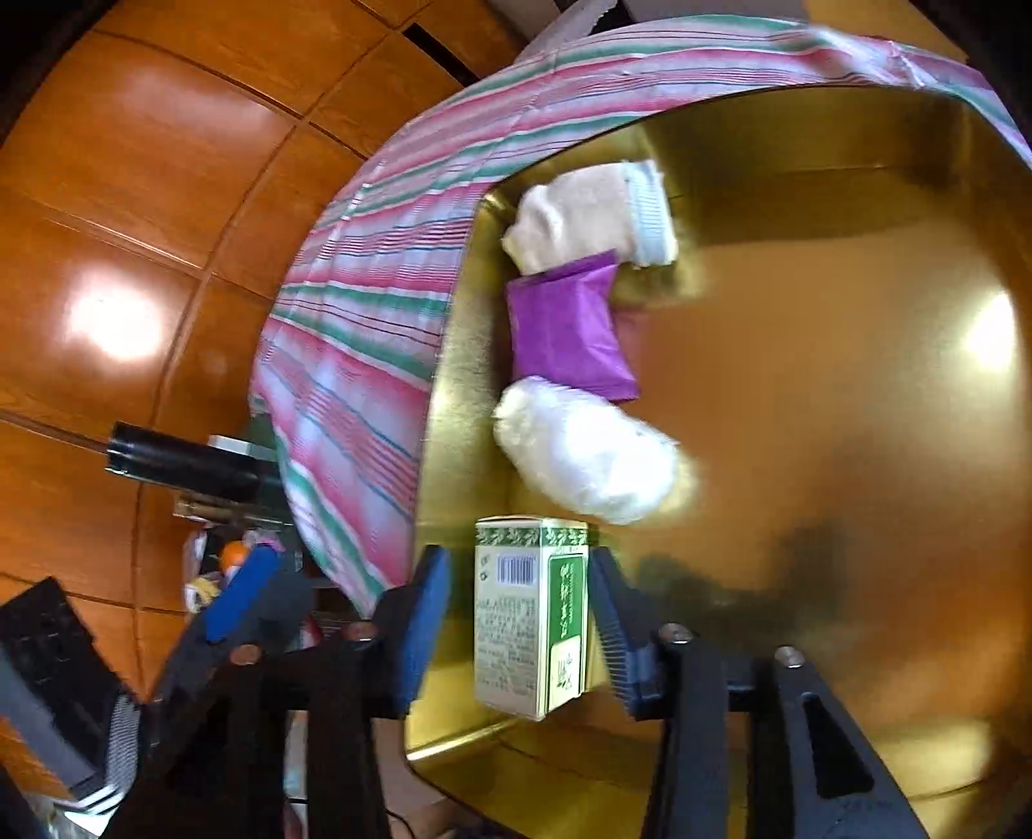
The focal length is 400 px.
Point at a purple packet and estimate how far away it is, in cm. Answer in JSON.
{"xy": [560, 321], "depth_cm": 15.2}
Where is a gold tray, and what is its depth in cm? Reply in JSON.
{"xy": [829, 350], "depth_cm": 11.1}
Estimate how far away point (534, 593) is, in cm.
12.6
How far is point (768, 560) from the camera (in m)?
0.11
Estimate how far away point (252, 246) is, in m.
0.59
